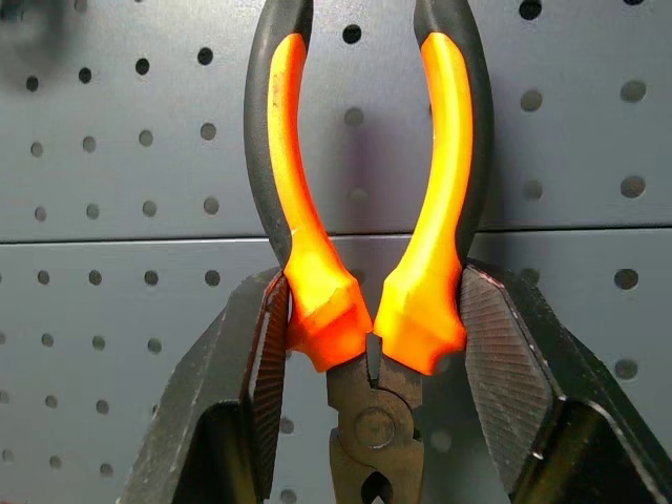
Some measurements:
Prompt: please estimate depth for the spot at pixel (621, 254)
Response: Approximately 11.6 centimeters

Prompt: Distance of the spot at pixel (441, 303) from the lens?
Response: Approximately 8.6 centimeters

Prompt: Given the spot at pixel (251, 405) and the spot at pixel (110, 171), return the one closer to the camera.
Response: The spot at pixel (251, 405)

Prompt: what's the real distance the spot at pixel (266, 75) to the spot at pixel (60, 140)
Response: Approximately 11.2 centimeters

Prompt: Can you tell how far the spot at pixel (655, 350) is from the camera?
Response: Approximately 11.6 centimeters

